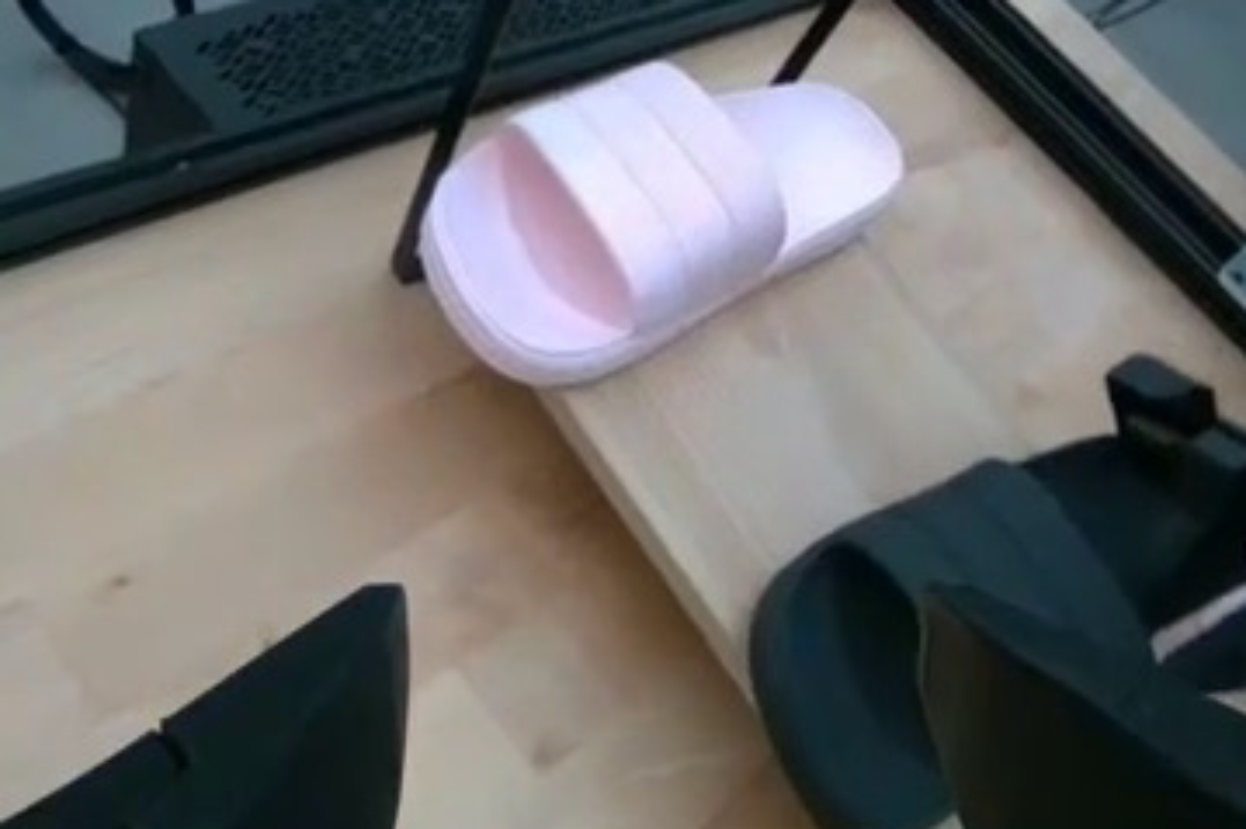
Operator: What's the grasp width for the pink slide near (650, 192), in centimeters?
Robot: 9.5 centimeters
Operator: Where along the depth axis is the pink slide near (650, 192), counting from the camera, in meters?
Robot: 0.383 meters
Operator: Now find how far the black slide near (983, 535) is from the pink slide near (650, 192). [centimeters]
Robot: 16.0 centimeters
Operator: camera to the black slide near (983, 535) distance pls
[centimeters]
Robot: 37.2 centimeters
